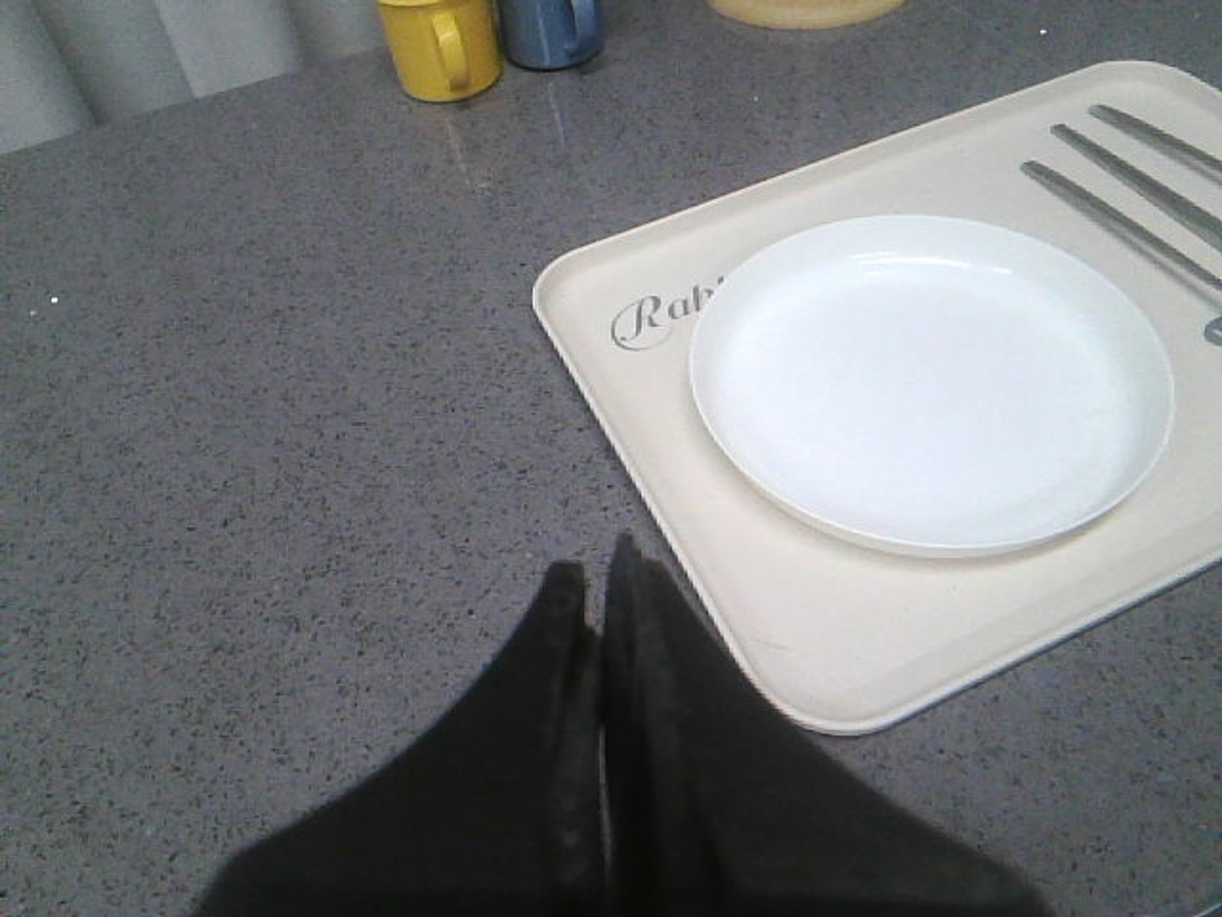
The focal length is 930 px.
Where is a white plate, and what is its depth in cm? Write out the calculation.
Position in the image: (936, 386)
Edge pixels: (694, 385), (1173, 385)
Apparent size = 1173 - 694 = 479 px
Actual size ≈ 18.2 cm
Depth = focal length × actual size / apparent size = 930 × 18.2 / 479 = 35.3 cm
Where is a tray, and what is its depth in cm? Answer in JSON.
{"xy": [850, 635], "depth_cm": 32.2}
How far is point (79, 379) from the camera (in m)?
0.45
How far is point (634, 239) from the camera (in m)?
0.46
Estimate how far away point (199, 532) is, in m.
0.38
